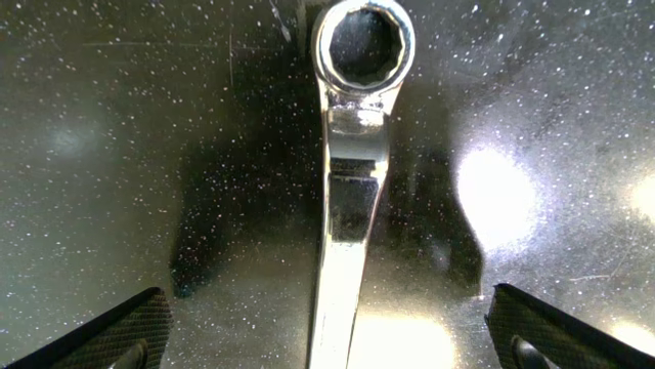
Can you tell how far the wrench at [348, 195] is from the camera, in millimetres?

85 mm

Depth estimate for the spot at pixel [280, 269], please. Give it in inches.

4.0 in

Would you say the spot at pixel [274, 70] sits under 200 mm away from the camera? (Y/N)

Y

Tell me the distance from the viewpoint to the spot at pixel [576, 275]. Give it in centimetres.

10.3 cm

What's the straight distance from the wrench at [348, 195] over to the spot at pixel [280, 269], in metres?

0.034 m

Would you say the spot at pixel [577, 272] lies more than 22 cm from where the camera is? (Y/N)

N

